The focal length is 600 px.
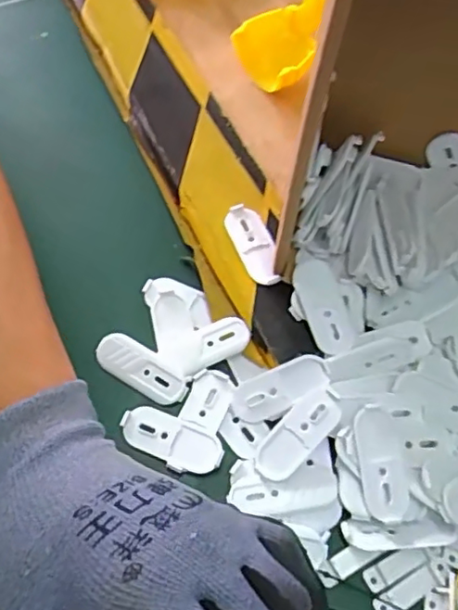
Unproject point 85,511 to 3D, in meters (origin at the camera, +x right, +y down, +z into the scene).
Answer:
(-0.050, 0.072, 0.210)

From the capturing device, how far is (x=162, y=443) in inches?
11.21

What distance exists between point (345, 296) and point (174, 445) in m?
0.109

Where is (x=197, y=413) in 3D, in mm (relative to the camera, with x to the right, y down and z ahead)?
(-16, 52, 292)

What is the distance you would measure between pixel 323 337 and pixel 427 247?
0.065 m

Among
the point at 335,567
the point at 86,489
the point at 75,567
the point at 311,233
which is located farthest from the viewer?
the point at 311,233

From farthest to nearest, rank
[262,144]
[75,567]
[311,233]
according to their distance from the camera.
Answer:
[262,144], [311,233], [75,567]

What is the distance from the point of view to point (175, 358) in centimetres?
30.2

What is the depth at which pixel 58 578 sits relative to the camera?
199 mm

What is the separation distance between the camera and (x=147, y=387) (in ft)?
0.974

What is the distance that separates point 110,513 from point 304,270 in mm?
148

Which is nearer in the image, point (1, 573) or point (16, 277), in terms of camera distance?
point (1, 573)

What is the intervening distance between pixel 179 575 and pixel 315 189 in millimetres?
179

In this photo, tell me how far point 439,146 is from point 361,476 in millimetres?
162

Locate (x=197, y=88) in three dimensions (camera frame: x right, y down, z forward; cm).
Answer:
(-1.9, -13.5, 37.1)

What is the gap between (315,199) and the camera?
11.44 inches

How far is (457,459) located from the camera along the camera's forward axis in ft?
0.899

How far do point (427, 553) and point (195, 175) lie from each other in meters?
0.221

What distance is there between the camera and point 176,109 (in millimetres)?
368

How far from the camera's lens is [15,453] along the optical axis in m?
0.231

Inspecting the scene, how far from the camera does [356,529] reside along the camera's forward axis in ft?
0.878

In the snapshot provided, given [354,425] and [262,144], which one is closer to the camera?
[354,425]

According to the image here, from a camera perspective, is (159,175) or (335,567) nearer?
(335,567)
